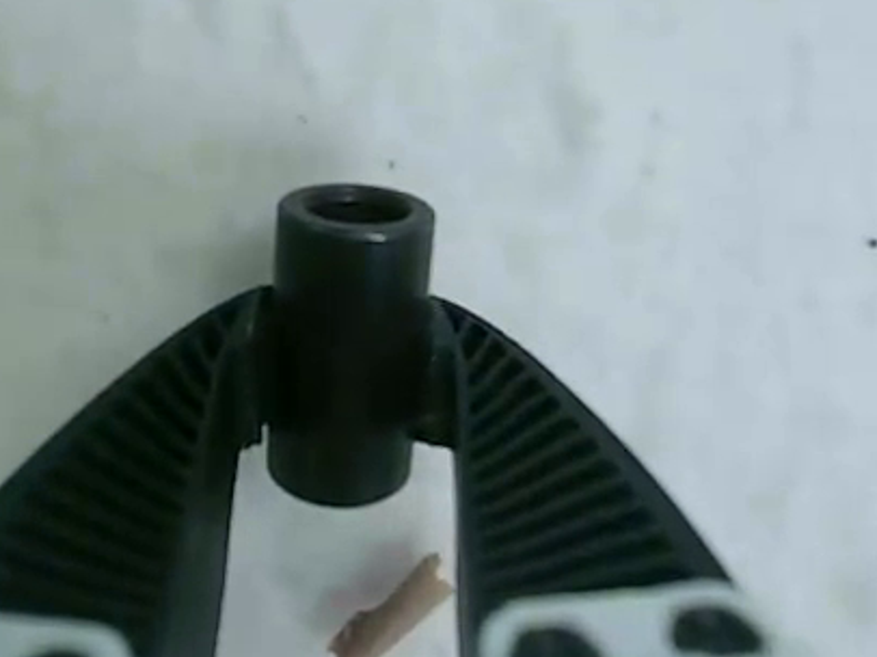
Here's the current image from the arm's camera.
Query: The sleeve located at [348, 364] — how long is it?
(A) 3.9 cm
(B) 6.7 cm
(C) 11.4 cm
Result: A
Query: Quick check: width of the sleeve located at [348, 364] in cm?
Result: 2.0 cm
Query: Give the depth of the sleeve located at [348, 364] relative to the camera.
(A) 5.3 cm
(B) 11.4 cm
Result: B
